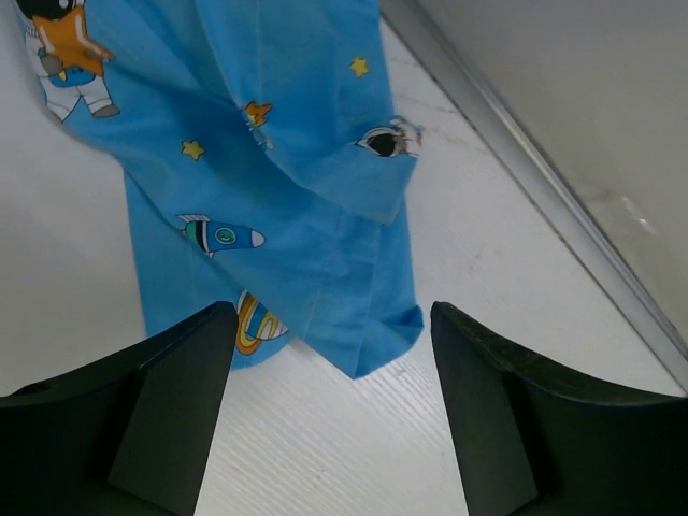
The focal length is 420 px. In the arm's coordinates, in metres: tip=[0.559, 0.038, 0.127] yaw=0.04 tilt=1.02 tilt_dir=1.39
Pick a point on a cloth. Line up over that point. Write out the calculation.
Cloth: pixel (259, 140)
Spot straight below the gripper: (289, 308)
Gap right in the image ~ -0.020 m
Gap up in the image ~ 0.075 m
Image right, in the arm's axes = (cos(yaw), sin(yaw)) = (cos(0.04), sin(0.04)) = (0.999, 0.040)
Image up, in the arm's axes = (-sin(yaw), cos(yaw)) = (-0.040, 0.999)
Move = gap right * image right + gap up * image up = -0.020 * (0.999, 0.040) + 0.075 * (-0.040, 0.999) = (-0.023, 0.074) m
Goal = tip + move = (0.559, 0.038) + (-0.023, 0.074) = (0.536, 0.112) m
Length of the move = sqrt((-0.023)**2 + 0.074**2) = 0.077 m
Lined up to begin with (within 0.02 m)? 0.077 >= 0.02, so no
